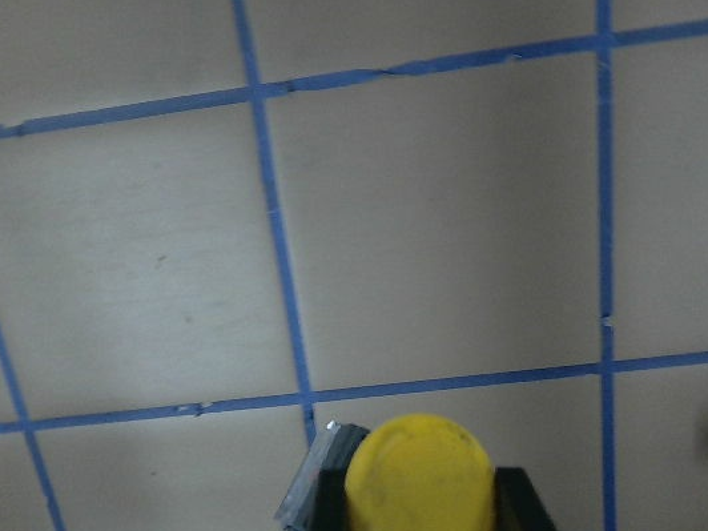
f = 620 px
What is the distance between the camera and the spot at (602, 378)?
That's 18.4 in.
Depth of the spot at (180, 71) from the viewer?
Depth: 16.7 in.
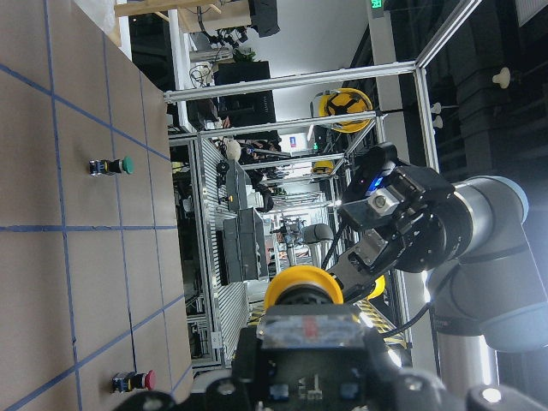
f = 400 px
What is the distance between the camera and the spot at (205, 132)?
That's 80.5 in.
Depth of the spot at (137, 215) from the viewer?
Depth: 41.3 in.
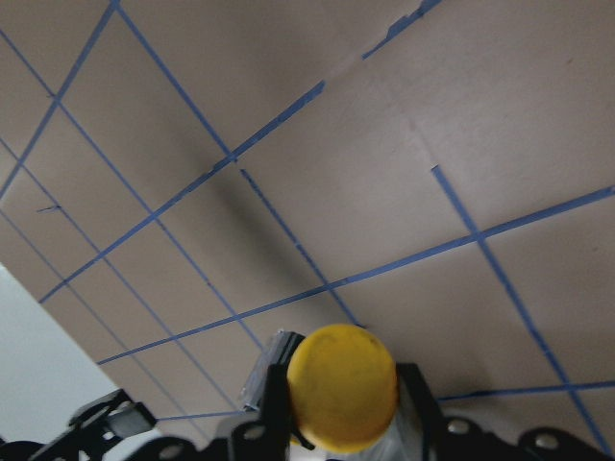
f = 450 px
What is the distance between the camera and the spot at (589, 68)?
That's 14.9 in.
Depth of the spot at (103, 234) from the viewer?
Depth: 35.0 in.
